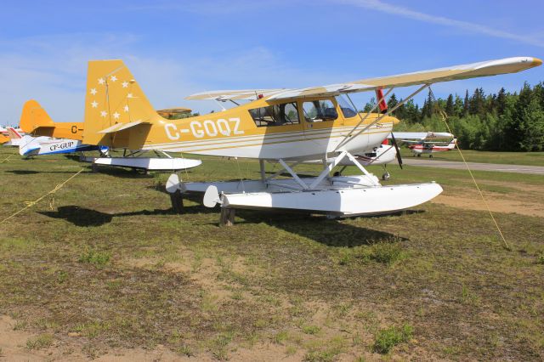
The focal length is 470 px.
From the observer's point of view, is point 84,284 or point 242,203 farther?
point 242,203

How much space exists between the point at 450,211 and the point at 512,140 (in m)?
65.9

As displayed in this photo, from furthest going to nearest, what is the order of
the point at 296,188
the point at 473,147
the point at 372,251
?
the point at 473,147
the point at 296,188
the point at 372,251

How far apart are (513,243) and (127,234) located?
271 inches

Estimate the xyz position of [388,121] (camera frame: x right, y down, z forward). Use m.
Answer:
(3.00, -1.53, 12.12)

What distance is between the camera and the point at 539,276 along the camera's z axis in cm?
630

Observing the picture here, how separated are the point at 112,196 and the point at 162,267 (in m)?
7.83

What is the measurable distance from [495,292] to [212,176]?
50.1 ft

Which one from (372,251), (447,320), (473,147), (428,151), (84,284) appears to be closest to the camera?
(447,320)

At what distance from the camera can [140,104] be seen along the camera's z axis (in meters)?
10.2

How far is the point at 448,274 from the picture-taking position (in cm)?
637

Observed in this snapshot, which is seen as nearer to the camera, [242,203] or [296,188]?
[242,203]

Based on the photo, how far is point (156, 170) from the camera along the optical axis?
2173 centimetres

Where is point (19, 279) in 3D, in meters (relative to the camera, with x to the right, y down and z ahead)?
(-3.09, 1.21, 5.75)

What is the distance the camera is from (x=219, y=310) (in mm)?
4945

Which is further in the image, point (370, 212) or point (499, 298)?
point (370, 212)

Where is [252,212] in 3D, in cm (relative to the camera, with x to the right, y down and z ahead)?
(-48, 76, 1124)

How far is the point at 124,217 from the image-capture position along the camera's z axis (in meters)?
10.2

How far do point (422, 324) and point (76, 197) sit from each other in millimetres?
11120

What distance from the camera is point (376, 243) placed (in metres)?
7.93

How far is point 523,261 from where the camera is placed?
23.1 ft

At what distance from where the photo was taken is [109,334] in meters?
4.30

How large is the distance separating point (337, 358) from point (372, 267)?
9.21 ft
